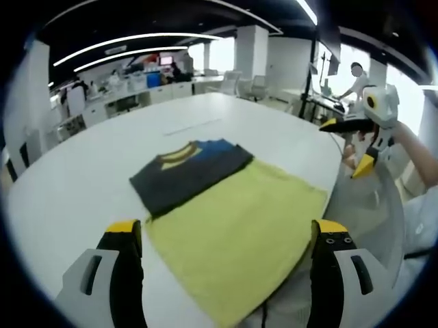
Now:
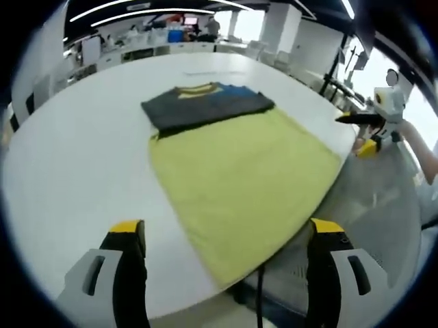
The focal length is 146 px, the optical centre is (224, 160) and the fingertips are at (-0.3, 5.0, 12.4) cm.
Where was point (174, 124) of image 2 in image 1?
[163, 204]
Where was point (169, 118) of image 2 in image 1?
[157, 198]
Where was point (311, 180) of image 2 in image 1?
[297, 226]
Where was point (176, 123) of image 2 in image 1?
[165, 203]
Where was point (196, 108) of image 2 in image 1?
[180, 180]
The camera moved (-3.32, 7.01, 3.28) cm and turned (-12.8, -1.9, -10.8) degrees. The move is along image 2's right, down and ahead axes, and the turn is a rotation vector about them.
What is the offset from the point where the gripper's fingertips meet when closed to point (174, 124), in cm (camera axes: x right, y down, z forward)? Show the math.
In image 1: (163, 204)
Lens distortion: too large to triangulate
Depth by eye ≈ 25.2 cm
Right of the camera ≈ -9.4 cm
Down from the camera ≈ -6.7 cm
Offset = (right, down, depth) − fingertips = (-9.4, -6.7, 25.2) − (-0.3, 5.0, 12.4) = (-9.1, -11.7, 12.8) cm
Would the fingertips close on that exact spot? no
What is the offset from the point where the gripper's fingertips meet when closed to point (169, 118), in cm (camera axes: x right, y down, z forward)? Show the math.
In image 1: (157, 198)
Lens distortion: too large to triangulate
Depth by eye ≈ 26.3 cm
Right of the camera ≈ -10.9 cm
Down from the camera ≈ -8.2 cm
Offset = (right, down, depth) − fingertips = (-10.9, -8.2, 26.3) − (-0.3, 5.0, 12.4) = (-10.6, -13.2, 13.9) cm
Would the fingertips close on that exact spot? no
